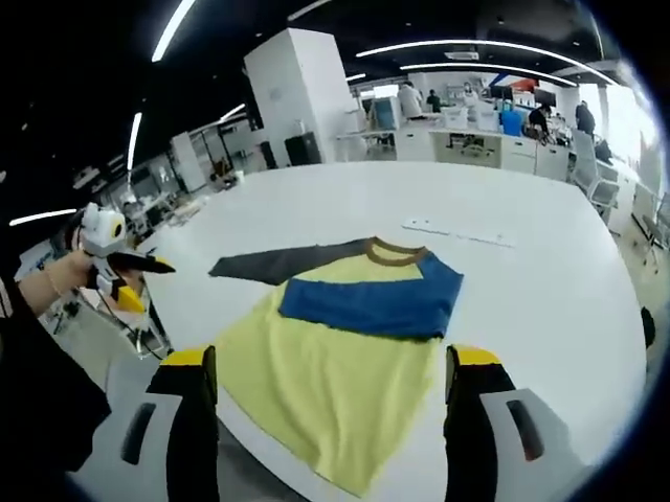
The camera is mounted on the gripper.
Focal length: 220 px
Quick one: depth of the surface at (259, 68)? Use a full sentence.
In camera coordinates, the surface at (259, 68) has a depth of 2.31 meters.

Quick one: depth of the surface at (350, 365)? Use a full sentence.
In camera coordinates, the surface at (350, 365) has a depth of 0.29 meters.

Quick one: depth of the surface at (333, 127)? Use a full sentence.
In camera coordinates, the surface at (333, 127) has a depth of 2.75 meters.

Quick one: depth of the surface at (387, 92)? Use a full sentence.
In camera coordinates, the surface at (387, 92) has a depth of 3.94 meters.

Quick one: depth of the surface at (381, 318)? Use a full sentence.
In camera coordinates, the surface at (381, 318) has a depth of 0.34 meters.

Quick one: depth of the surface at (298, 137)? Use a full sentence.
In camera coordinates, the surface at (298, 137) has a depth of 2.52 meters.

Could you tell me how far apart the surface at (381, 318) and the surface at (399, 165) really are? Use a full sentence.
The surface at (381, 318) and the surface at (399, 165) sit about 0.85 meters from each other.

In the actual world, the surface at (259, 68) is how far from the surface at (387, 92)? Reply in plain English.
Straight-line distance, the surface at (259, 68) to the surface at (387, 92): 3.00 meters.

